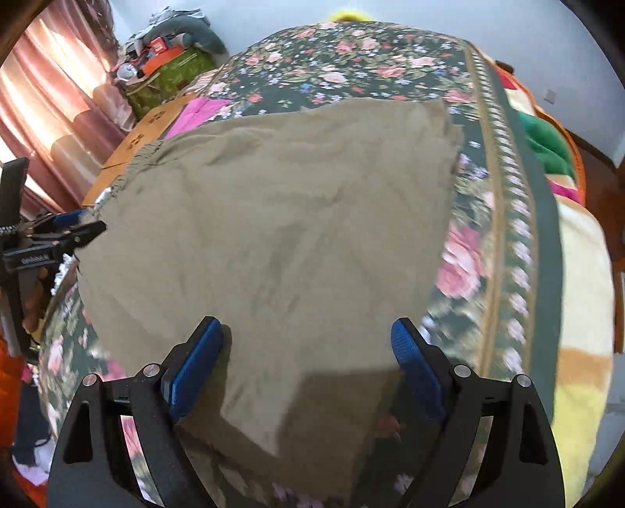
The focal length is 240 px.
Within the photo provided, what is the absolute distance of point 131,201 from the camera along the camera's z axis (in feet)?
0.636

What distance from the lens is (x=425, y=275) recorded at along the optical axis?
137 mm

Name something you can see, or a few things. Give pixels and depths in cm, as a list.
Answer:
- pants (281, 219): 16.3 cm

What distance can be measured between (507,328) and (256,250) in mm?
162

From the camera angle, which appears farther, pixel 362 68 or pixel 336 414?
pixel 362 68

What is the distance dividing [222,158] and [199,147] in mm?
48

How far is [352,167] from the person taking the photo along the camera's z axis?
188 mm

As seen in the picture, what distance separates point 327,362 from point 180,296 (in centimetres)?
9.2

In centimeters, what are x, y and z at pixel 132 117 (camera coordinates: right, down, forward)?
(-131.0, -107.0, 123.4)

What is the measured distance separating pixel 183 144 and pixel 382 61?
416 millimetres

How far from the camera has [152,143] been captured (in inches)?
10.35

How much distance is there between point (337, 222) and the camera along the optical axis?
162mm

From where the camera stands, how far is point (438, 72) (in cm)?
27.4

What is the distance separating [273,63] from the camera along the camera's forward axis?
0.488 m

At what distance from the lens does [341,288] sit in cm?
13.6

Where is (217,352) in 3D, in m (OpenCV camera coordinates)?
(-0.042, 0.044, 0.103)

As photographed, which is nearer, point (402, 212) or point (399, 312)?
point (399, 312)

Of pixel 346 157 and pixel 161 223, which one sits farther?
pixel 346 157
